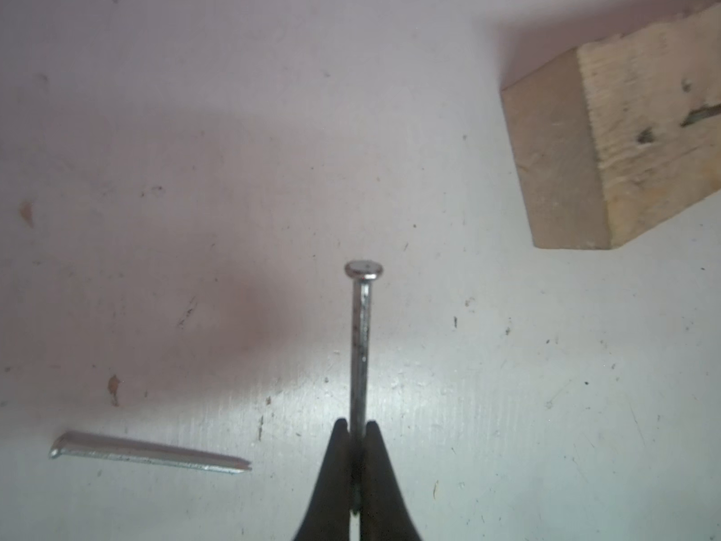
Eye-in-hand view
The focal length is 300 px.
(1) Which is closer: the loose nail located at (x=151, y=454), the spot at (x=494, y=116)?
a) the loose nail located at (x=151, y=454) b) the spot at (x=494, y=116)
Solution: a
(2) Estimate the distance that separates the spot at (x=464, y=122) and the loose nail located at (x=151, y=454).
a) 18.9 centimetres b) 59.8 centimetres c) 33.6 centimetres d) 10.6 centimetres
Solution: a
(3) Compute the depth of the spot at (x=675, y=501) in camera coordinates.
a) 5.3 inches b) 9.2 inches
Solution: b
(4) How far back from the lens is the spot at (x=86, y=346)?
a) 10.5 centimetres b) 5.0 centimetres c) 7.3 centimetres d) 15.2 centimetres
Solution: a
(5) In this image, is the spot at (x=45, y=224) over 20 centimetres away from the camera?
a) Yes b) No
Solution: b
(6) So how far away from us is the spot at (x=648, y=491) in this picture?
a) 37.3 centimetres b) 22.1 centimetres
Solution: b
